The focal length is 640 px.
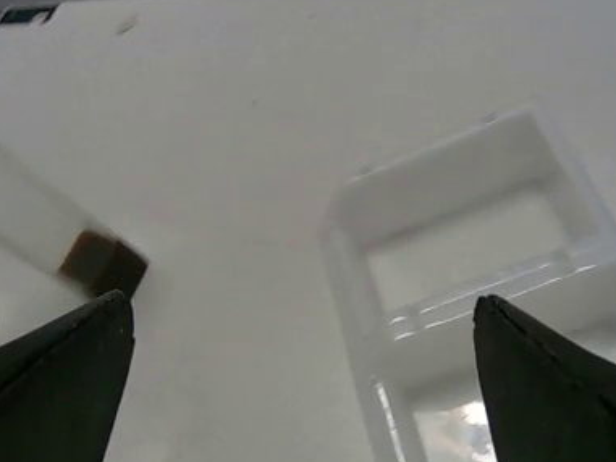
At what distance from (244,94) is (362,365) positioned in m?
0.34

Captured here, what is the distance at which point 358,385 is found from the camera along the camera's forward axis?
0.41 m

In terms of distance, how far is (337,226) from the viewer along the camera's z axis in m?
0.46

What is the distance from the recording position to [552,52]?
0.52 meters

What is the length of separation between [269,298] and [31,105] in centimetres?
45.8

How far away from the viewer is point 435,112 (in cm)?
53.2

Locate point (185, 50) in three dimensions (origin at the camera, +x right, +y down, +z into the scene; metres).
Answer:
(-0.136, -0.201, 0.712)

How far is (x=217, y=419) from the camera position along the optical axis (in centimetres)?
46.8

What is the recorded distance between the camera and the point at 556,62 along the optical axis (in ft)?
1.67

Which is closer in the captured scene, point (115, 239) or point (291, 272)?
point (291, 272)

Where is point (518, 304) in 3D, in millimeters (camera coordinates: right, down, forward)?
(120, 42, 356)

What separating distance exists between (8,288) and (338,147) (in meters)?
0.35

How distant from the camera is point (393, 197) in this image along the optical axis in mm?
452

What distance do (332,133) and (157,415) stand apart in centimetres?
27.8

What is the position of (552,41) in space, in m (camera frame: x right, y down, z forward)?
(0.205, -0.159, 0.522)

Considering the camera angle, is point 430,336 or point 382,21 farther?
point 382,21

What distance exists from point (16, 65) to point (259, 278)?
533 mm

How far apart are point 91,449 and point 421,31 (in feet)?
1.76

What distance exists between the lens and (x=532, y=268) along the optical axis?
13.78 inches

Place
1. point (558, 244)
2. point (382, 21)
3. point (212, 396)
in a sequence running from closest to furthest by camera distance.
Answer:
1. point (558, 244)
2. point (212, 396)
3. point (382, 21)

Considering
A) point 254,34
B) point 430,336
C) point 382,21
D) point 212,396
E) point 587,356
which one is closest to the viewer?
point 587,356

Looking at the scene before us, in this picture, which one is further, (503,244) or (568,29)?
(568,29)

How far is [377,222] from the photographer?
1.512 ft
